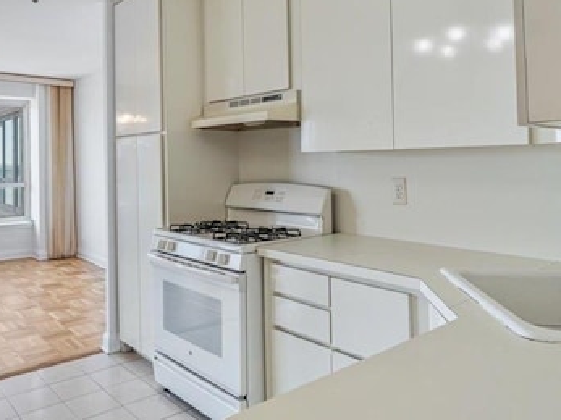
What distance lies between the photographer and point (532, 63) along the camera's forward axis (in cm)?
99

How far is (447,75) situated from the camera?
1.83 m

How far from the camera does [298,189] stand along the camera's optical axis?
2591mm

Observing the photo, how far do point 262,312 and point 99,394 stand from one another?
3.63 ft

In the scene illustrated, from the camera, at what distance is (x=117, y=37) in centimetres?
288

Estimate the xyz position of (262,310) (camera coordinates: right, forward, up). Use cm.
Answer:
(-10, 218, -45)

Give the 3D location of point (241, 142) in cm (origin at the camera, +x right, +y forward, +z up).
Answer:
(-26, 297, 44)

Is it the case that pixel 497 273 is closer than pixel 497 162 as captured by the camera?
Yes

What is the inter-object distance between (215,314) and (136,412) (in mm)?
702

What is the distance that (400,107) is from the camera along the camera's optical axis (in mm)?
1969

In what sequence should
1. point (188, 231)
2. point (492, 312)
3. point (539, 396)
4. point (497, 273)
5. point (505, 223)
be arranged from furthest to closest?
point (188, 231), point (505, 223), point (497, 273), point (492, 312), point (539, 396)

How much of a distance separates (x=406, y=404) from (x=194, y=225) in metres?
1.99

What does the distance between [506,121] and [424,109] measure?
0.29 metres

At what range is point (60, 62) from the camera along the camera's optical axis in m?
4.56

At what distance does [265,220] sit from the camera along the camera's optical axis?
2716 millimetres

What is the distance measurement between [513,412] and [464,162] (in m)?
1.53

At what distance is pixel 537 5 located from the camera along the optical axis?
0.98 metres

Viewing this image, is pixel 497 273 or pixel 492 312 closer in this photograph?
pixel 492 312

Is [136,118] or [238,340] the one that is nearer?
[238,340]

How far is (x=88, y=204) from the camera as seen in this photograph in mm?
5631

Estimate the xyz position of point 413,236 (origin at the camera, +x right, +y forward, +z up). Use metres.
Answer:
(0.58, 2.32, -0.11)

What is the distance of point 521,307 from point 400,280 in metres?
0.35

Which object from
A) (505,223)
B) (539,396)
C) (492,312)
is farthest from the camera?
(505,223)
